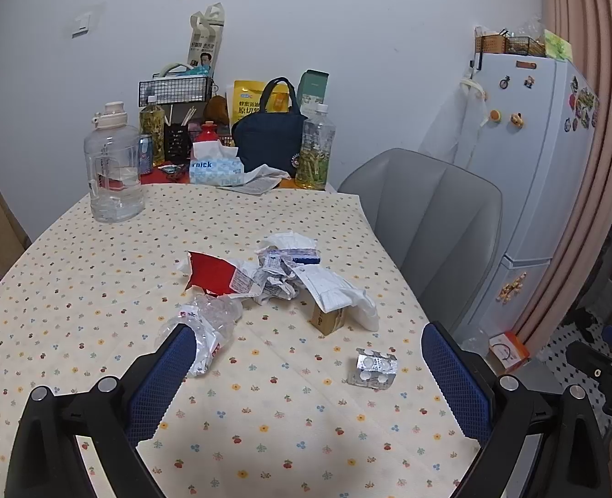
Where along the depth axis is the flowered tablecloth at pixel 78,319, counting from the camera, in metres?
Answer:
About 0.251 m
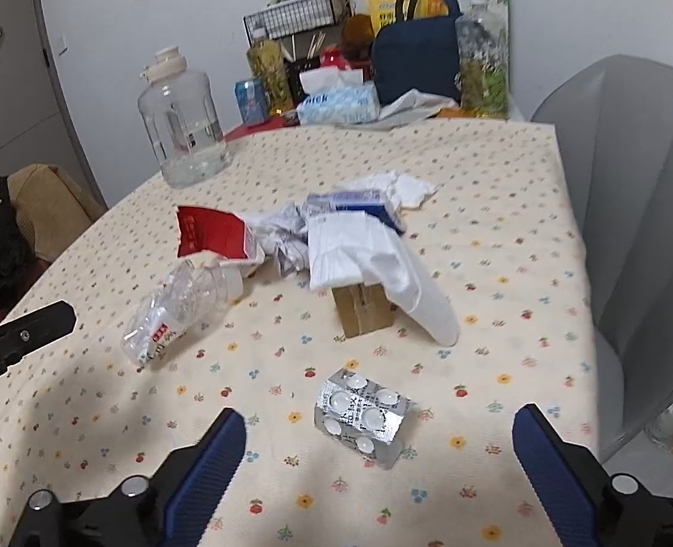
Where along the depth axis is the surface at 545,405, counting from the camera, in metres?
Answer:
About 0.167 m
